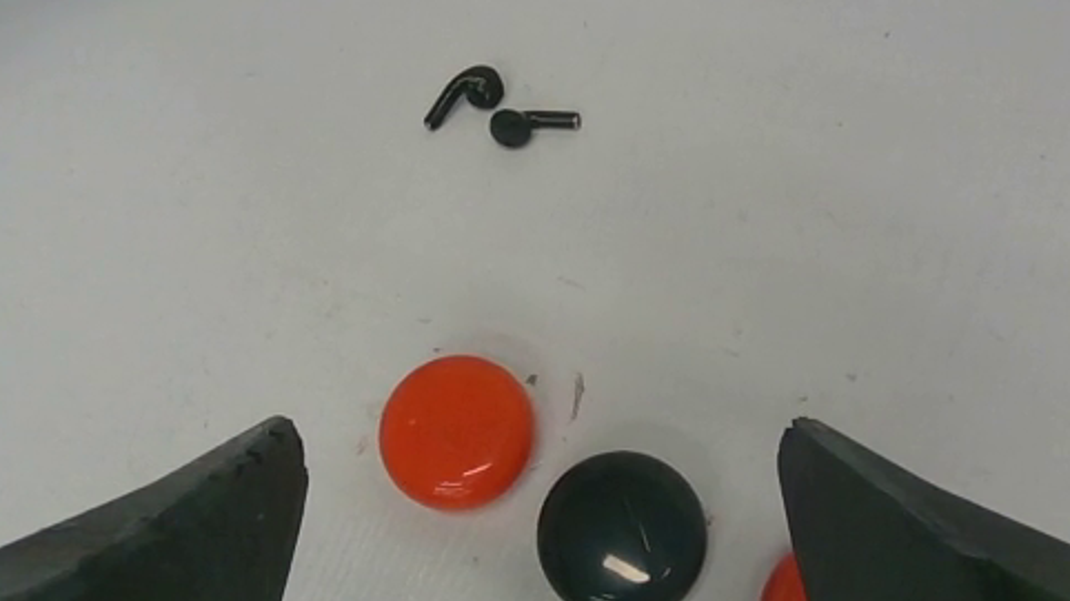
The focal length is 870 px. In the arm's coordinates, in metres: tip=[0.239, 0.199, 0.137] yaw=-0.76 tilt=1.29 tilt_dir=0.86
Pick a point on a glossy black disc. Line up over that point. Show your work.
Glossy black disc: at (624, 535)
Where the gripper would land: (612, 540)
Gap right in the picture ≈ 0.004 m
Gap up in the picture ≈ 0.001 m
Picture right, in the arm's axes = (cos(yaw), sin(yaw)) = (cos(-0.76), sin(-0.76)) = (0.725, -0.689)
Picture up, in the arm's axes = (-sin(yaw), cos(yaw)) = (0.689, 0.725)
Move = gap right · picture right + gap up · picture up = 0.004 · (0.725, -0.689) + 0.001 · (0.689, 0.725) = (0.004, -0.002) m
Target = tip + move = (0.239, 0.199) + (0.004, -0.002) = (0.243, 0.197) m
Distance to move = √(0.004² + (-0.002)²) = 0.004 m
Lined up before moving (within 0.02 m)? 0.004 < 0.02, so yes
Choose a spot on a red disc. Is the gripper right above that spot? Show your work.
Red disc: at (458, 431)
Where the gripper would land: (612, 540)
Gap right in the picture ≈ -0.045 m
Gap up in the picture ≈ 0.033 m
Picture right, in the arm's axes = (cos(yaw), sin(yaw)) = (cos(-0.76), sin(-0.76)) = (0.725, -0.689)
Picture up, in the arm's axes = (-sin(yaw), cos(yaw)) = (0.689, 0.725)
Move = gap right · picture right + gap up · picture up = -0.045 · (0.725, -0.689) + 0.033 · (0.689, 0.725) = (-0.010, 0.055) m
Target = tip + move = (0.239, 0.199) + (-0.010, 0.055) = (0.229, 0.254) m
Distance to move = √((-0.010)² + 0.055²) = 0.056 m
Lined up (within 0.02 m)? 0.056 ≥ 0.02, so no
